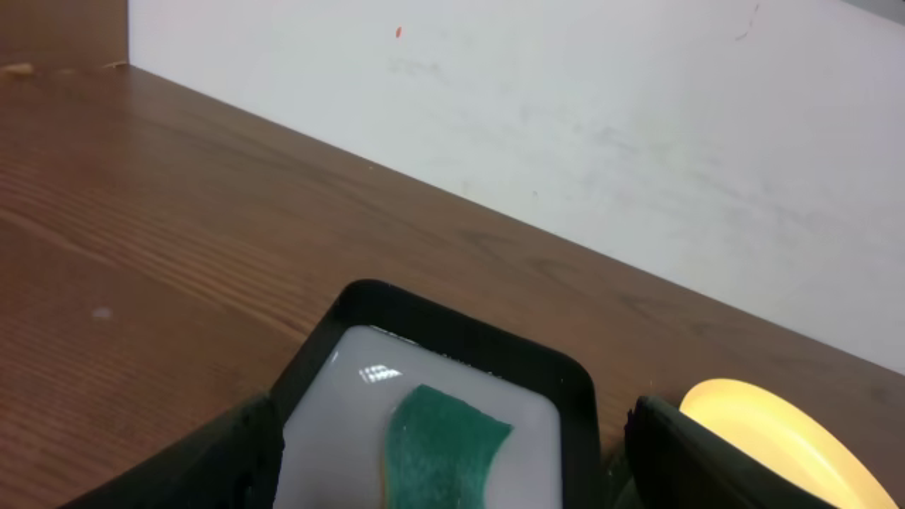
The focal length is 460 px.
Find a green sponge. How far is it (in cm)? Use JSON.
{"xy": [444, 439], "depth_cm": 25.3}
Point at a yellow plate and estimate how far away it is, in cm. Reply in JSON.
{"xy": [743, 412], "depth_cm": 36.6}
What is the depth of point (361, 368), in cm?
31.4
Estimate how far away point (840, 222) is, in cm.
53.8
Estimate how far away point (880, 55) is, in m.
0.457
